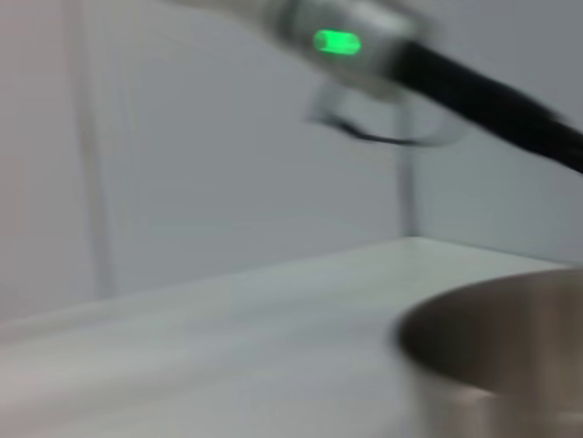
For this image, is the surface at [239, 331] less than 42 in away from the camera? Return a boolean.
true
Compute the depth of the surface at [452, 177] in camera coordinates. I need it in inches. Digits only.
36
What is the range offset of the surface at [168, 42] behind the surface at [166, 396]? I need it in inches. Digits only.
12
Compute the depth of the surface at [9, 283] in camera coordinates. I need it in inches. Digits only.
31
